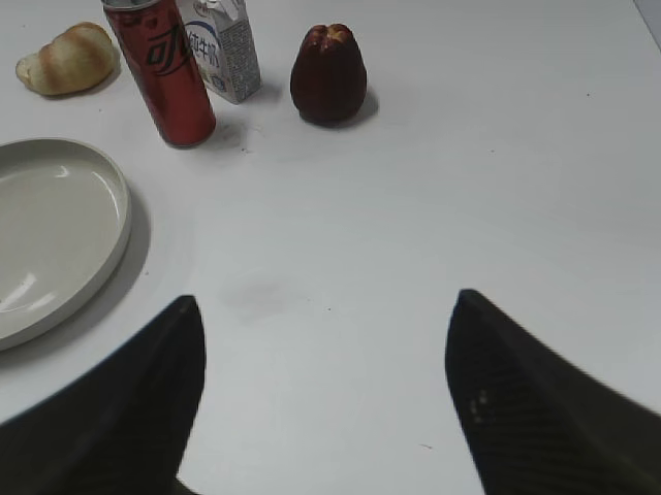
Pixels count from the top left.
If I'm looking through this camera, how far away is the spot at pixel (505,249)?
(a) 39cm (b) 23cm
a
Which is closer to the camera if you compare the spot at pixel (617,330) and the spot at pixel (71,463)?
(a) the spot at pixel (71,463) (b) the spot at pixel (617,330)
a
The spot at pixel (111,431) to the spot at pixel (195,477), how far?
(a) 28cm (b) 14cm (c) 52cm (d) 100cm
a
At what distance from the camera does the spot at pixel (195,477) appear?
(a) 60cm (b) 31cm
b
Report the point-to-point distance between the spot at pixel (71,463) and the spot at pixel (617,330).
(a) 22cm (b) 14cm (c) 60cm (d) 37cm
d
